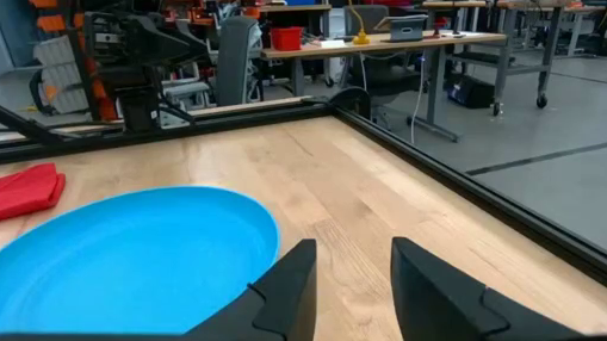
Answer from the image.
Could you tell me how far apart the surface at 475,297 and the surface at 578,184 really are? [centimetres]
roughly 275.8 centimetres
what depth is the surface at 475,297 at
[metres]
roughly 0.067 metres
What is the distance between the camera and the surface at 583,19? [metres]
roughly 5.743 metres
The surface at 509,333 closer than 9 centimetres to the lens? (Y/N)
Y
